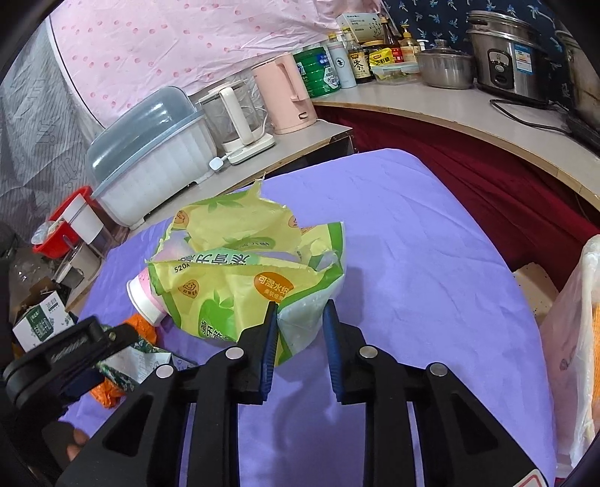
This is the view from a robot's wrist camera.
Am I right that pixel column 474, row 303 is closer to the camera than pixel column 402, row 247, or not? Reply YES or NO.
YES
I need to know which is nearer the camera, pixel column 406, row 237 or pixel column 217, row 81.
pixel column 406, row 237
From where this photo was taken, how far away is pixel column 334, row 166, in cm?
approx. 34.5 cm
